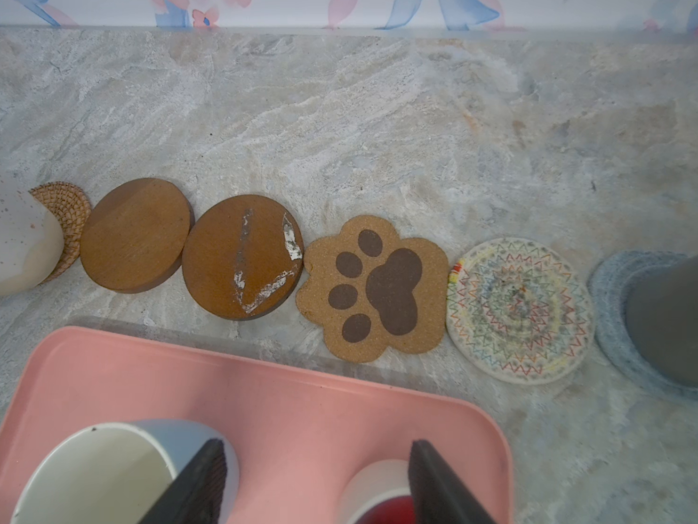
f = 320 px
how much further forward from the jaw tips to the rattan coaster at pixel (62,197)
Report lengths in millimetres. 271mm
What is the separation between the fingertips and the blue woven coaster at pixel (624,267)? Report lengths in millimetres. 287mm
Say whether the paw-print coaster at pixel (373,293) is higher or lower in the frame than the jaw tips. Higher
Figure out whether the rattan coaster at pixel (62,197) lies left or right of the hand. Left
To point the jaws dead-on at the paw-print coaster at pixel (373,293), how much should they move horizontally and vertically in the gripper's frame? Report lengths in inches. Right: 1.7in, down: 1.7in
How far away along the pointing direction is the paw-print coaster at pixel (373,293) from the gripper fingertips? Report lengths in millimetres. 171mm
